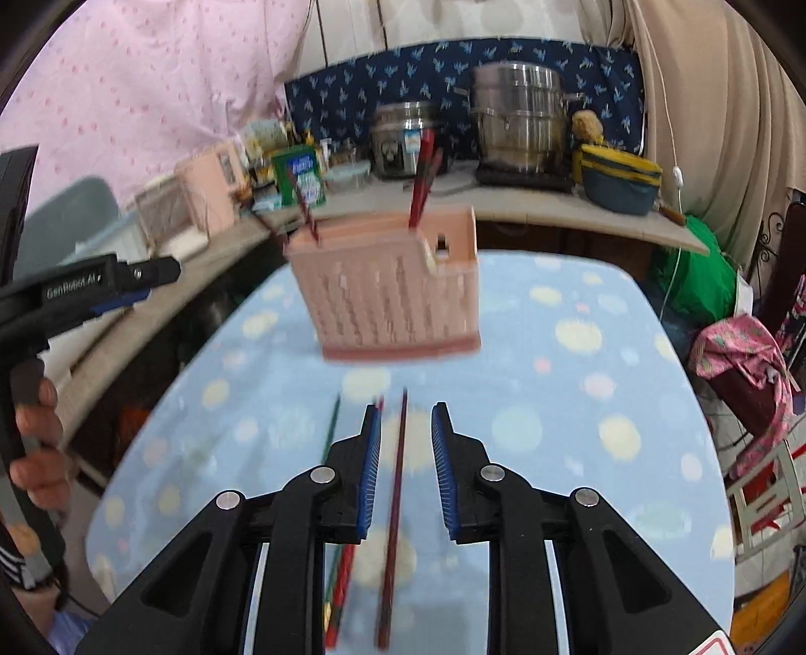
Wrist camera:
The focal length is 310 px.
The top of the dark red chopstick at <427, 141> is 22.7 cm above the work surface.
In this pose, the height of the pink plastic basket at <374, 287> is 14.5 cm.
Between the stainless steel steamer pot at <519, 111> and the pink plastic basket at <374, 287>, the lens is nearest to the pink plastic basket.
